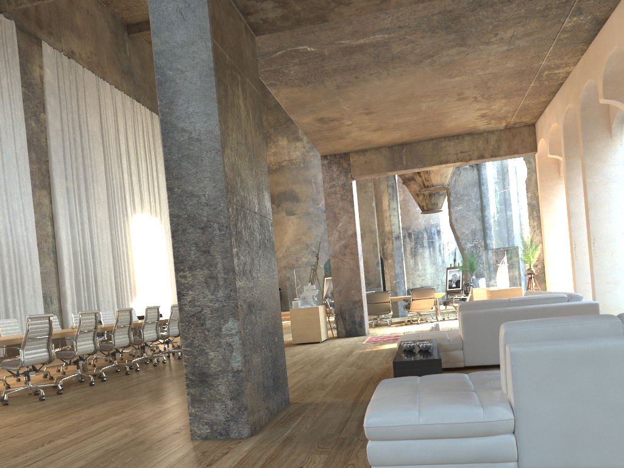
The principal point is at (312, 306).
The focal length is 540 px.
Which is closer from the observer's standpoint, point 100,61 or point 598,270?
point 598,270

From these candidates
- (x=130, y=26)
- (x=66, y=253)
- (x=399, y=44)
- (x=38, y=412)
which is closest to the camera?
(x=38, y=412)

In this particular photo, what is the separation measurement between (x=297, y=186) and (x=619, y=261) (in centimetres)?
1892

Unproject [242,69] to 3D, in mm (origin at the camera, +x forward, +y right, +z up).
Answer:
(4264, -556, 1884)

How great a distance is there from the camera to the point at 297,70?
6.91 metres

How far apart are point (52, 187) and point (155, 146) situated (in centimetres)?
669

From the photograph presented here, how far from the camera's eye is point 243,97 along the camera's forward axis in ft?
13.9

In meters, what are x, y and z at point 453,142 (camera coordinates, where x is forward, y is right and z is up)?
(10.72, 2.84, 3.27)

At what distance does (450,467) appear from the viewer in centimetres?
250

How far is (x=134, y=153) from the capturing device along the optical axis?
757 inches

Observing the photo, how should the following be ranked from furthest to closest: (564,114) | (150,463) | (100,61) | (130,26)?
1. (130,26)
2. (100,61)
3. (564,114)
4. (150,463)

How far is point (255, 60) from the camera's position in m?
4.68

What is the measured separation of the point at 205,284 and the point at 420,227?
70.0 ft

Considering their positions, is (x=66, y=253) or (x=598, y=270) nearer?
(x=598, y=270)

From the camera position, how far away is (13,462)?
362 cm

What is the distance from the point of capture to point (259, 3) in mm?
4212

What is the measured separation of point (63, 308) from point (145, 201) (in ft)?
20.5

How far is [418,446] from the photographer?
99.0 inches

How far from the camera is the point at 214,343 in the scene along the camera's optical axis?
373cm

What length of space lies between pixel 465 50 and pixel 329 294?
10466mm

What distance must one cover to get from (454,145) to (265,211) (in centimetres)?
735

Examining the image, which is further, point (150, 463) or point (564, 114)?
point (564, 114)

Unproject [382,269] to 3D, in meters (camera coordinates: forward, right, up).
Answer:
(25.11, 3.33, 1.75)
